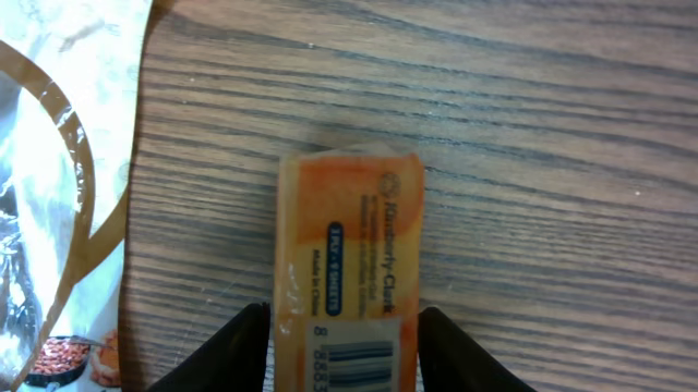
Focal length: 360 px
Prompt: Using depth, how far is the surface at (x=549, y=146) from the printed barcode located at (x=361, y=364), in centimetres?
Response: about 8.2 centimetres

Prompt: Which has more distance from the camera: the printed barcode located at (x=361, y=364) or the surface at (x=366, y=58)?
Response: the surface at (x=366, y=58)

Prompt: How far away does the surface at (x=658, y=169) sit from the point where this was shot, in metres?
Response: about 0.104 metres

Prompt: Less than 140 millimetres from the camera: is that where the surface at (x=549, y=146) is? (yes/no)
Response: yes

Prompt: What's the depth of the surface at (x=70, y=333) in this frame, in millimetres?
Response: about 97 millimetres

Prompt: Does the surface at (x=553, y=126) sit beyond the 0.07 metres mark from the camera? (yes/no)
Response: yes

